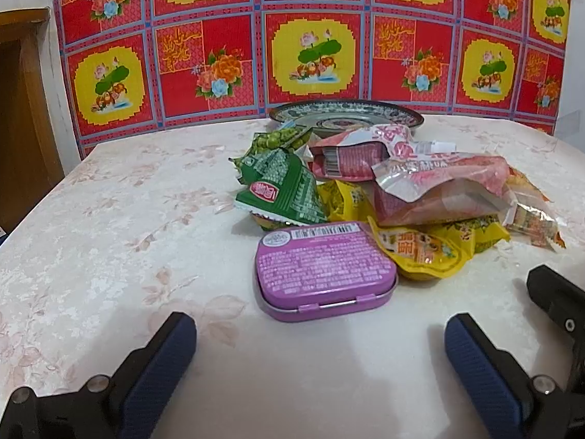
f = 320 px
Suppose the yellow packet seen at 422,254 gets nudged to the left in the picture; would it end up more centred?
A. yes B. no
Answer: A
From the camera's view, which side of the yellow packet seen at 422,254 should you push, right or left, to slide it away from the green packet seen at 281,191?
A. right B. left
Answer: B
